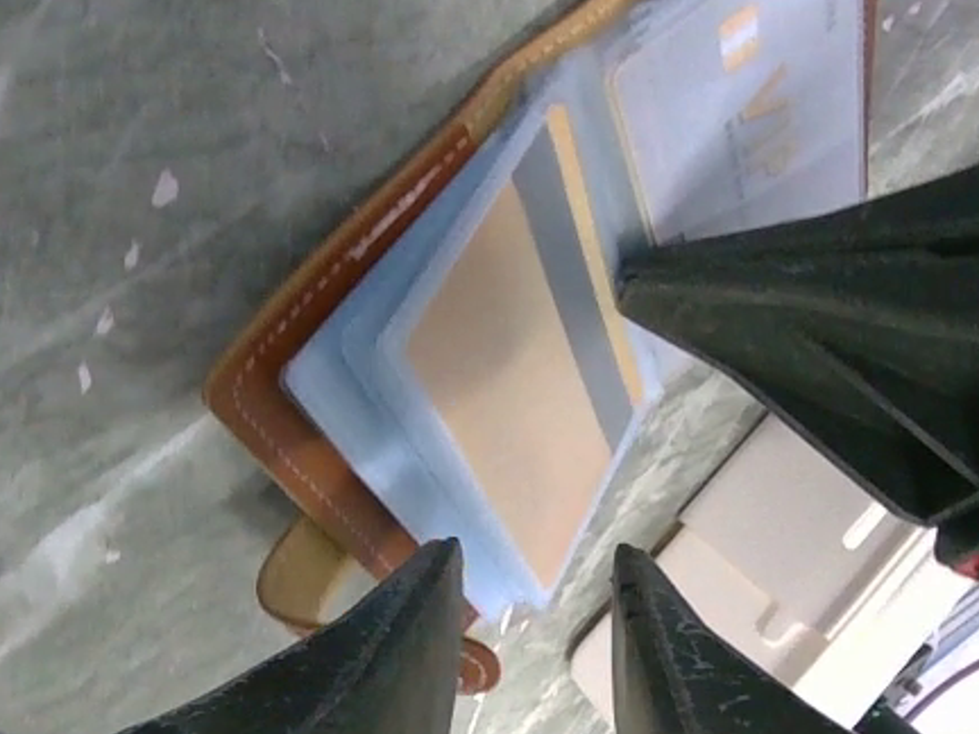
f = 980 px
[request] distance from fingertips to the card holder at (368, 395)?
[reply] 3.7cm
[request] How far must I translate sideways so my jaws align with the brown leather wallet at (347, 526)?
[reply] left 3.4cm
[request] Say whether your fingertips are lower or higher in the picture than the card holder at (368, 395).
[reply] lower
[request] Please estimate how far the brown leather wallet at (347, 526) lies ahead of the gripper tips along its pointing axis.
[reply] 1.8cm
